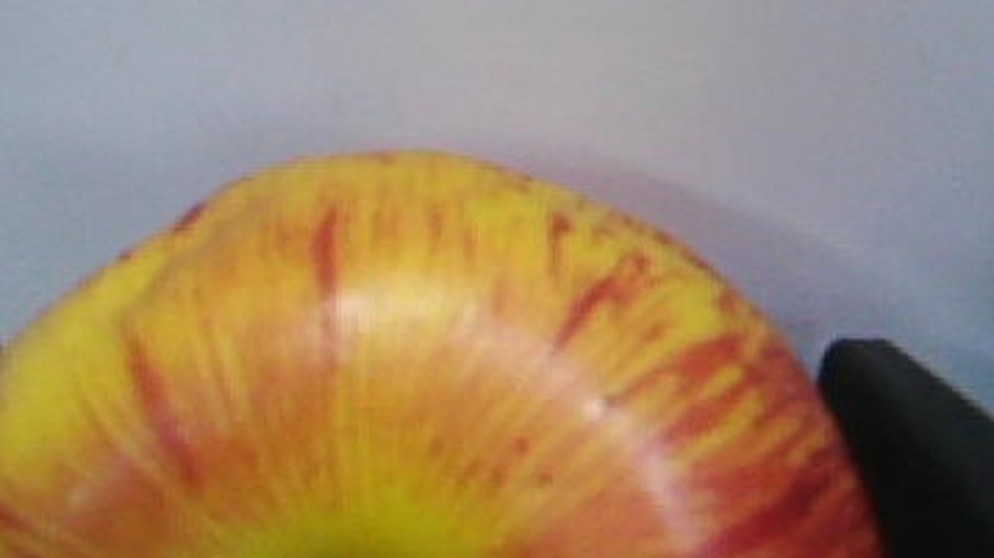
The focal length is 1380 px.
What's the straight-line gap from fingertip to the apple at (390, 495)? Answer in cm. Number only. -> 3.1
